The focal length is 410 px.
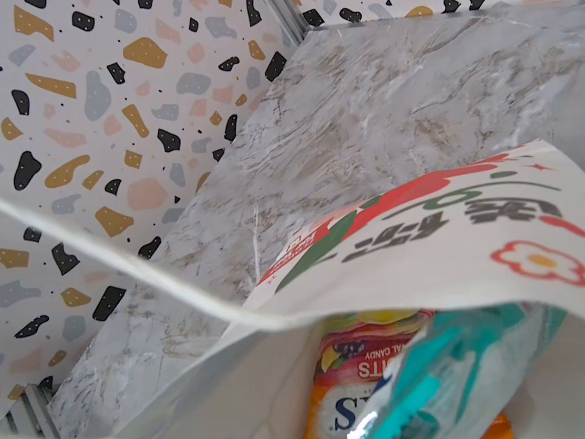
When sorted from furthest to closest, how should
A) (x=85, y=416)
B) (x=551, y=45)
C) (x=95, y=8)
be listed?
(x=95, y=8)
(x=85, y=416)
(x=551, y=45)

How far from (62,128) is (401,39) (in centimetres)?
50.5

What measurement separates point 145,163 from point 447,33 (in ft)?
1.672

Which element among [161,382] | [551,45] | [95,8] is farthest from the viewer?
[95,8]

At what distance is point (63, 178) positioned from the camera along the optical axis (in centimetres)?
65.7

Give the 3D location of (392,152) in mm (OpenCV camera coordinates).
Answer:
(124, -75, 480)

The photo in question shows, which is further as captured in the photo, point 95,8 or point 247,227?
point 95,8

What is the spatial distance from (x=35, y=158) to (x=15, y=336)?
0.243m

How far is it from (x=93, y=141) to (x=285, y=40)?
39.6 cm

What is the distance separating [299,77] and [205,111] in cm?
17.8

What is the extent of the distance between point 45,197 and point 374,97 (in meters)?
0.490

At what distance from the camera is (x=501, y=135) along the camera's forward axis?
0.398m

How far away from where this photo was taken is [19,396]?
667 millimetres

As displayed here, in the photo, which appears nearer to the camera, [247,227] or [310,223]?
[310,223]

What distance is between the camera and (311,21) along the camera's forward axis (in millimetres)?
809

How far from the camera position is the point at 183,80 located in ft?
2.400

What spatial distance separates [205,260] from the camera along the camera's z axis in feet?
1.915

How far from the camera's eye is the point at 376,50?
61.9cm

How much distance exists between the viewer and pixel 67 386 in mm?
617

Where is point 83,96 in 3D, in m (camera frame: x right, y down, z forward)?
(-0.294, -0.165, 0.652)

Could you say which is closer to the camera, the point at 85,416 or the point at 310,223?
the point at 310,223

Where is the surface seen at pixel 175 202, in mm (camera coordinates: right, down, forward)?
(-199, -26, 765)

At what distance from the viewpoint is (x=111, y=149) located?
687 millimetres
